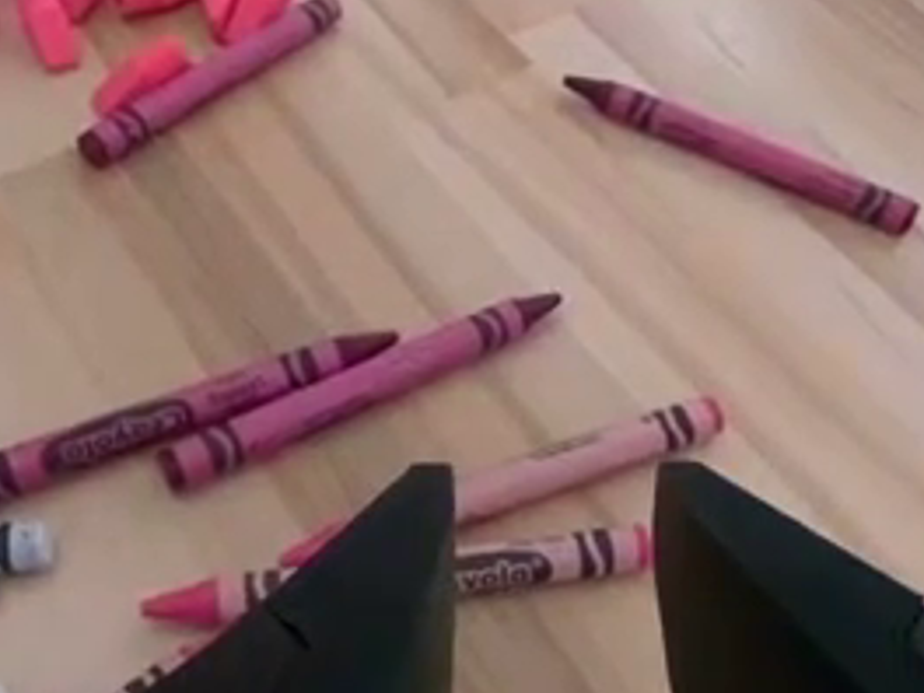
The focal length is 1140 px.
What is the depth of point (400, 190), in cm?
26.6
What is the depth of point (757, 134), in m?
0.290
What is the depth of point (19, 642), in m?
0.193
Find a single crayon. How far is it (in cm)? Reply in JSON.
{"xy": [750, 152], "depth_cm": 27.7}
